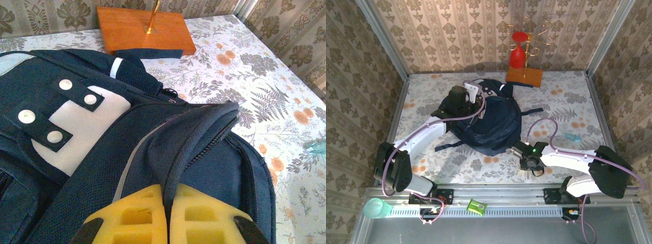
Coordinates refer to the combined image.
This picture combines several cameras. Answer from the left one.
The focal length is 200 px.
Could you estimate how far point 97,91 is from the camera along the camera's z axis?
0.801 ft

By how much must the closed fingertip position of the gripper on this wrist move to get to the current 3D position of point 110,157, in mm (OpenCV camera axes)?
(-55, 1, 101)

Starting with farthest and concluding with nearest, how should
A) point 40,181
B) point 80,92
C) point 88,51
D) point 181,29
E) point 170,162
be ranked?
point 181,29, point 88,51, point 80,92, point 40,181, point 170,162

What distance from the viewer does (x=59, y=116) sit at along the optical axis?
0.700 feet

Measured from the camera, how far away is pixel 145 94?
0.278m

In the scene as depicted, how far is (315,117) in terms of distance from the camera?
50.0 centimetres

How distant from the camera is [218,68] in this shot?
49.0 centimetres

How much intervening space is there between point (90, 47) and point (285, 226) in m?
0.485

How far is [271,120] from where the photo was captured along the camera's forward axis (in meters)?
0.446

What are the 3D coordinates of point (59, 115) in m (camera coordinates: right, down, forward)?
(-0.114, -0.008, 0.215)

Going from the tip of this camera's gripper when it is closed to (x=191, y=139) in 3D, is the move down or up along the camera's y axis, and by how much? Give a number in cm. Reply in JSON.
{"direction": "up", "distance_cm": 2.7}

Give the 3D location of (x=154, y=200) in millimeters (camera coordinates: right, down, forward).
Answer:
(-4, 30, 75)

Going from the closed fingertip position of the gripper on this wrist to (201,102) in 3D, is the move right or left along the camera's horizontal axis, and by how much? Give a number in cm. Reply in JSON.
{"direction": "right", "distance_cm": 7.5}

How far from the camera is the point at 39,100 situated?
0.701 ft

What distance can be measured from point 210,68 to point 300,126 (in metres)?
0.254

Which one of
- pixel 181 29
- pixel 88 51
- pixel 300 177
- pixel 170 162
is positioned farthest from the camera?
pixel 181 29

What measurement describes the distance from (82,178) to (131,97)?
0.113 m

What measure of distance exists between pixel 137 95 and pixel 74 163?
115 mm

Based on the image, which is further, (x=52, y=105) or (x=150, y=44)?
(x=150, y=44)

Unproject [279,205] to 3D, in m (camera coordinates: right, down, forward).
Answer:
(0.197, 0.143, 0.337)

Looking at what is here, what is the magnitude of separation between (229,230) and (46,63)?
277 millimetres

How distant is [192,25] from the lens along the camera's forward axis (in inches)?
22.08

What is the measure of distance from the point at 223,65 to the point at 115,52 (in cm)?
26.8

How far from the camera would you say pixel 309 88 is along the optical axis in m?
0.562

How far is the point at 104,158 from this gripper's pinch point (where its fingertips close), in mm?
118

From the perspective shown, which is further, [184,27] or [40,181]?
[184,27]

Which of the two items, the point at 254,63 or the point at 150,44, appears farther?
the point at 254,63
